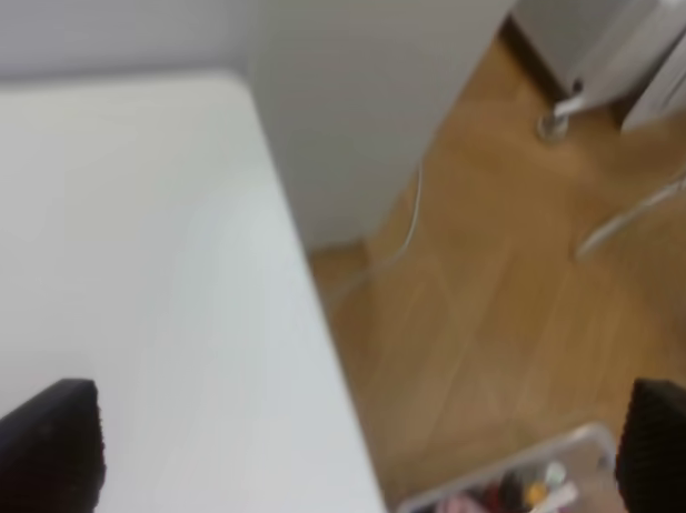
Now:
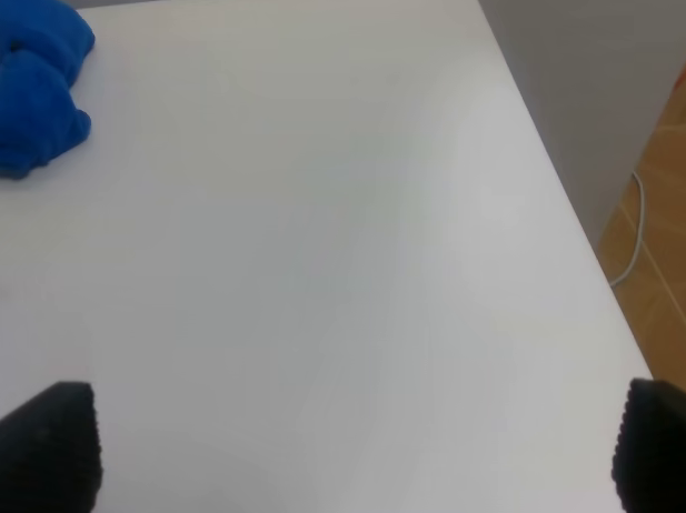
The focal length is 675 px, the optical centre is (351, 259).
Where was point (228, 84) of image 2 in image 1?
[0, 188]
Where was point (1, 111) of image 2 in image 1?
out of view
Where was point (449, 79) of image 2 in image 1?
[231, 184]
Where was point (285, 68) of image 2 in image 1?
[62, 166]
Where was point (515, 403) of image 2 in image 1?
out of view
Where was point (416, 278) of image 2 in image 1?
[192, 415]
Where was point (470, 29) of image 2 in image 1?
[253, 122]
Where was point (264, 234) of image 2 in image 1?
[44, 376]
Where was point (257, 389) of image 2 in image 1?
out of view
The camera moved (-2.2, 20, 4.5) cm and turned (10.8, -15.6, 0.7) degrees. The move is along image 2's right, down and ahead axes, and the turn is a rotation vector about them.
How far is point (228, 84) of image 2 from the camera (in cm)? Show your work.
Match in image 1: (0, 188)
Lens distortion: small
Corrected for the turn = (0, 188) rotated by (-10.8, 15.6, -0.7) degrees = (210, 320)
Parallax in y = 320 - 84 = 236 px
Pixels from centre = 320 - 259 = 61 px
Depth = (focal length · move down - pixels from centre · move ahead) / parallax = (675 · 20 - 61 · 4.5) / 236 = (13500 - 274.5) / 236 = 13225.5 / 236 = 56.0 cm
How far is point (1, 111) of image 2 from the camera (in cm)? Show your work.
Match in image 1: out of view, so can't triangulate
Estimated depth ≈ 46.7 cm
